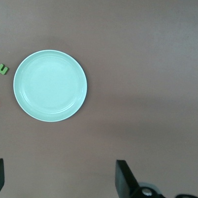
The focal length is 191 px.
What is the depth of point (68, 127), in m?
0.57
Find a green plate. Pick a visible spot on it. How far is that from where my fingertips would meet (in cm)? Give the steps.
Where the fingertips would meet: at (61, 164), depth ~ 16.4 cm
Green plate: at (50, 85), depth ~ 53.5 cm
Ahead = object depth - fingertip depth = 53.5 - 16.4 = 37.1 cm
Right of the fingertips ~ -5.5 cm
Down from the fingertips ~ -8.5 cm
Straight-line distance = sqrt(ahead**2 + right**2 + down**2) = sqrt(37.1**2 + (-5.5)**2 + (-8.5)**2) = 38.5 cm
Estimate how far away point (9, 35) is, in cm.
51.0
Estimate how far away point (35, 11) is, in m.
0.50
